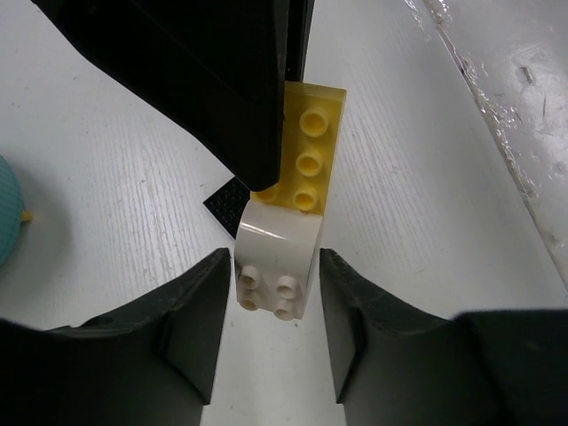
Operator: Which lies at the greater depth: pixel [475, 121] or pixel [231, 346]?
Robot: pixel [475, 121]
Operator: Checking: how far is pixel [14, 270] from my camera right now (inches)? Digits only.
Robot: 10.8
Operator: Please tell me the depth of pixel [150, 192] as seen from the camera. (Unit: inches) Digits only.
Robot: 11.5
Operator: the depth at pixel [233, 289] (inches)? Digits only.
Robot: 10.7
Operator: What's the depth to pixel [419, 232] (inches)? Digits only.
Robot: 11.3
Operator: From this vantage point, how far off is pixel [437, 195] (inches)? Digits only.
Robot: 11.6
